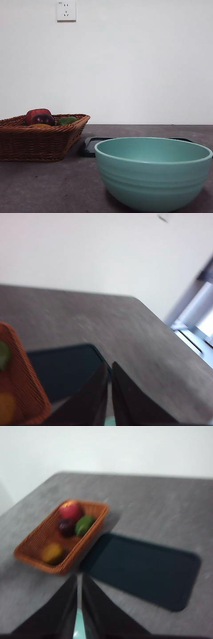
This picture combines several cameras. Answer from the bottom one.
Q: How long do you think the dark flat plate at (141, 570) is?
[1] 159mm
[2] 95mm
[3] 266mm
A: 3
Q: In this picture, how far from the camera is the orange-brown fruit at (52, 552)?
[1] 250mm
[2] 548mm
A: 2
